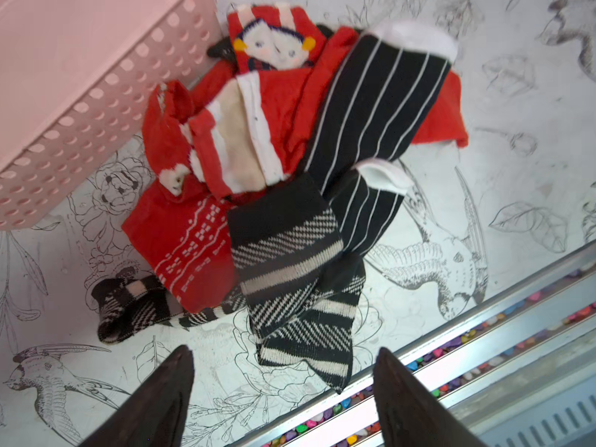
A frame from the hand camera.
1. The knitted black-and-white sock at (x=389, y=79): which way does the pink basket at (x=51, y=72) have to move to get there, right or left?
right
2. If the camera-carrying gripper advances 0.5 m, do the fingertips stop short of the point even with the pink basket at (x=51, y=72)? (Y/N)
N
3. Measured from the camera, is the knitted black-and-white sock farther or closer than the pink basket at (x=51, y=72)?
closer
